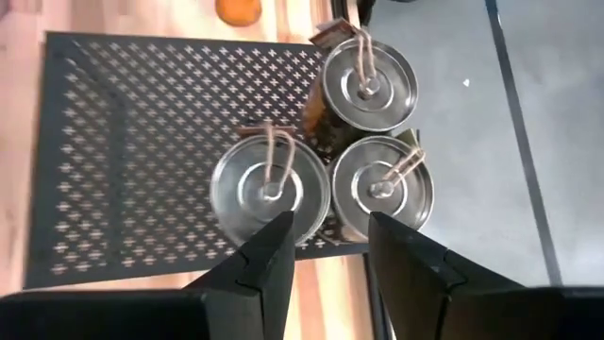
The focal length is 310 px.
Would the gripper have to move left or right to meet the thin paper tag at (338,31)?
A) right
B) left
A
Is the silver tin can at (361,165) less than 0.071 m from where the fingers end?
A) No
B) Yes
A
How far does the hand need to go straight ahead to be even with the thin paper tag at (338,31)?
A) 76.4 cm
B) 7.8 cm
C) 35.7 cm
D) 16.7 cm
D
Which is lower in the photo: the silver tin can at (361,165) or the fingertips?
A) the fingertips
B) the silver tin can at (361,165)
A
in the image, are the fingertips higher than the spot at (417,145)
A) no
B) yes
A
